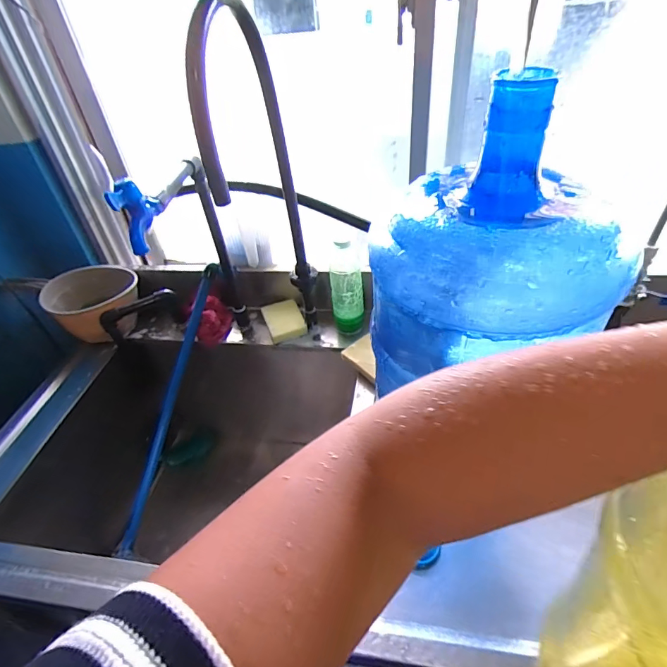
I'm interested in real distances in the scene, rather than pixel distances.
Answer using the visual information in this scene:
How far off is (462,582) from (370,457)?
43.2cm

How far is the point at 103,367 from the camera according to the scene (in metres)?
0.814

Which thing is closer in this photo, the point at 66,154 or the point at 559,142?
the point at 559,142

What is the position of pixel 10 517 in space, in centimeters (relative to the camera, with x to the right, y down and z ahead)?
(-50.4, 28.7, 64.1)

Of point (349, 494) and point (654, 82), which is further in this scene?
point (654, 82)

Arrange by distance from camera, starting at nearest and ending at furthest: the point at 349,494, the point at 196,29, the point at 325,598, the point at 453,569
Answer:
the point at 325,598 → the point at 349,494 → the point at 196,29 → the point at 453,569

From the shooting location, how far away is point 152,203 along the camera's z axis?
537mm

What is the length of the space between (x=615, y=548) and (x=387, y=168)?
2.380 feet

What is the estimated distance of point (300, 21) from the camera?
26.63 inches

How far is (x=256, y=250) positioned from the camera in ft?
2.704

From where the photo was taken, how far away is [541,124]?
1.132 ft

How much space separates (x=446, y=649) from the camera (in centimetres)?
44.4

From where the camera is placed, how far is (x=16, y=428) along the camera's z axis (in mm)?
710

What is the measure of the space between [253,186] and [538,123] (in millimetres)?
544

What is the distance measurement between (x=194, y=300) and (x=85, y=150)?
1.270ft

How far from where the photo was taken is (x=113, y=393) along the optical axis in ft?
2.631

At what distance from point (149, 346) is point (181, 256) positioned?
342mm

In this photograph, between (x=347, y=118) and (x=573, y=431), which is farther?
(x=347, y=118)

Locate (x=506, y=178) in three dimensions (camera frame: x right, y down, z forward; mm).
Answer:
(155, -139, 369)

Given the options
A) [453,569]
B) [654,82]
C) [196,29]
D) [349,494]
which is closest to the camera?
[349,494]

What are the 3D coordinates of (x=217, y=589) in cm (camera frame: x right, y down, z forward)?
(-4.1, 9.0, 14.5)

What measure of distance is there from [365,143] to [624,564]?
74.4 centimetres

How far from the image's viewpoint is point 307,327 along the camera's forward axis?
32.84 inches
